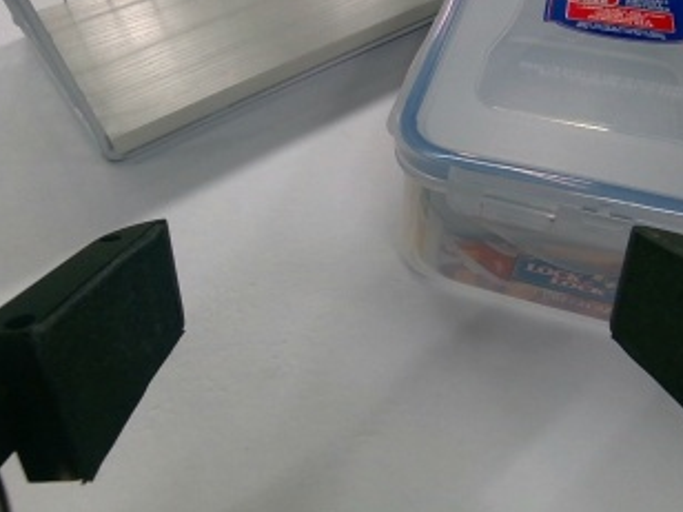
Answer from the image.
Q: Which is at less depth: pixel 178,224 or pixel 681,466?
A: Pixel 681,466.
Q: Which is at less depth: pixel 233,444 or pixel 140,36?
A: Pixel 233,444.
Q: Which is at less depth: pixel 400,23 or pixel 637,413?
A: Pixel 637,413.
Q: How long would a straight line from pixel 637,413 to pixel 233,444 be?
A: Approx. 13.1 cm.
